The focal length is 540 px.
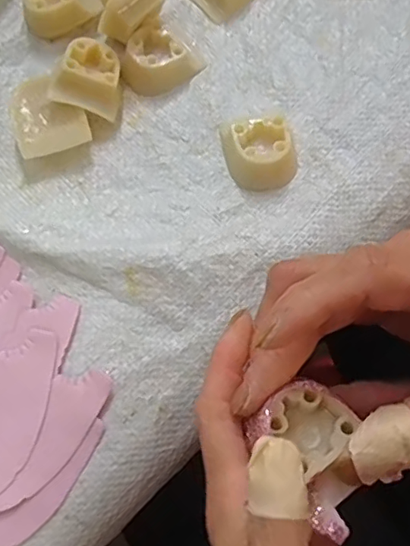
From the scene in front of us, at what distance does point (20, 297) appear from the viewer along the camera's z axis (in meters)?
0.280

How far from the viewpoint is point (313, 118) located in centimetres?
31.1

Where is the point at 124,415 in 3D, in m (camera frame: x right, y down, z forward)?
(-0.039, 0.069, 0.262)

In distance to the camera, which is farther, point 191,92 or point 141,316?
point 191,92

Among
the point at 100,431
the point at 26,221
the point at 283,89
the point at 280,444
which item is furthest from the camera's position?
the point at 283,89

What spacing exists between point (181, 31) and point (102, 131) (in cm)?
8.1

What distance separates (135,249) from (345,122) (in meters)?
0.141

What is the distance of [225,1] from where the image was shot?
32.8cm

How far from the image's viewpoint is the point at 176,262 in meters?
0.277

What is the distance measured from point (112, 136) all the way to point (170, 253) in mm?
83

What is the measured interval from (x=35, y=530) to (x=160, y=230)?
6.17 inches

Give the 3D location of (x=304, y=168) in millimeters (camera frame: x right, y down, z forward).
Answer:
(55, -58, 302)

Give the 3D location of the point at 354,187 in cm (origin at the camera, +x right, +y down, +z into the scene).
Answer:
(8.2, -4.6, 29.5)

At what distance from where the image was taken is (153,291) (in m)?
0.277

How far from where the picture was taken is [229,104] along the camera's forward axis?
316mm

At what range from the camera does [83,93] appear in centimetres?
29.6

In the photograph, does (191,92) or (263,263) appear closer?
(263,263)

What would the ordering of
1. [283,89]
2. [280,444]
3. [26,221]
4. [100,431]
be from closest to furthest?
[280,444]
[100,431]
[26,221]
[283,89]

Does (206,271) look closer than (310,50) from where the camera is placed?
Yes

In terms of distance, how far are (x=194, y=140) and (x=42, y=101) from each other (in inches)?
3.39

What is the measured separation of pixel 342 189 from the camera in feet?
0.967

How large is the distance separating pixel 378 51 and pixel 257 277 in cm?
16.0

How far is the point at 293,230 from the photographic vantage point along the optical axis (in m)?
0.286
